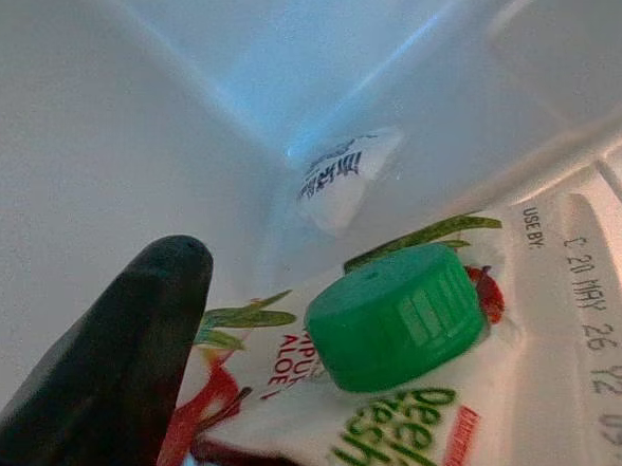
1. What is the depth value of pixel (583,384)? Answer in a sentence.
As far as I can tell, pixel (583,384) is 7.3 cm from the camera.
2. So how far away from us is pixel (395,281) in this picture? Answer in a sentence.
In camera coordinates, pixel (395,281) has a depth of 7.2 cm.
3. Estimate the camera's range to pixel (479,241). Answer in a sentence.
Pixel (479,241) lies at roughly 10.3 cm from the camera.
